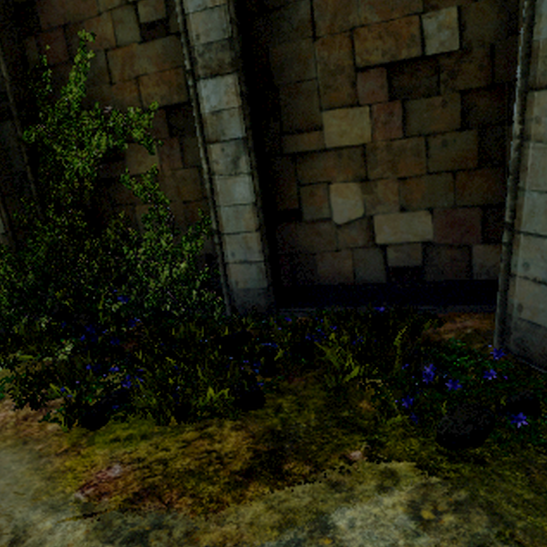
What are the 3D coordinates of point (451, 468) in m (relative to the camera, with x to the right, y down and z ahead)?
(1.26, 1.39, 3.84)

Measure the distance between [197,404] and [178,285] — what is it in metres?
3.17

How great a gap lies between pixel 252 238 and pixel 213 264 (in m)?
1.12

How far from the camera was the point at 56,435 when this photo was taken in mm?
5191

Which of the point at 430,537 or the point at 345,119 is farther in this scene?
the point at 345,119

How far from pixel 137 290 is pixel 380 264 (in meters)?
3.63

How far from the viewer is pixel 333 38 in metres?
6.75

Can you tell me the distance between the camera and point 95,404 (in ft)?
18.0

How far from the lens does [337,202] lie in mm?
7175

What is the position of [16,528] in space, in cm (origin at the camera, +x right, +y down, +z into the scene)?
(-190, 189, 395)

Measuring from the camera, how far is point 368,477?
153 inches

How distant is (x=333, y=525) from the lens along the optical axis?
3.48 metres

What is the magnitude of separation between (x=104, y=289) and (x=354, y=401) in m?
4.93

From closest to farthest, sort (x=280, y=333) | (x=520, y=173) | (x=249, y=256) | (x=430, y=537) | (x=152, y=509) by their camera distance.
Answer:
(x=430, y=537)
(x=152, y=509)
(x=520, y=173)
(x=280, y=333)
(x=249, y=256)

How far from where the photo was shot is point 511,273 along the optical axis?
519cm

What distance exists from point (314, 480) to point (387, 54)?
16.1 feet

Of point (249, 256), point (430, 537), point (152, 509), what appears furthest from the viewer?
point (249, 256)

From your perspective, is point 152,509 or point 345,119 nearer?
point 152,509

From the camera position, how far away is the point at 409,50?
646 cm

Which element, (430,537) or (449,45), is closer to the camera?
(430,537)

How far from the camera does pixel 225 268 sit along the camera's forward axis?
294 inches

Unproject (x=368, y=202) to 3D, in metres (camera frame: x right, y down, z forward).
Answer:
(1.19, -0.86, 7.02)

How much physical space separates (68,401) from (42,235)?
10.9 ft
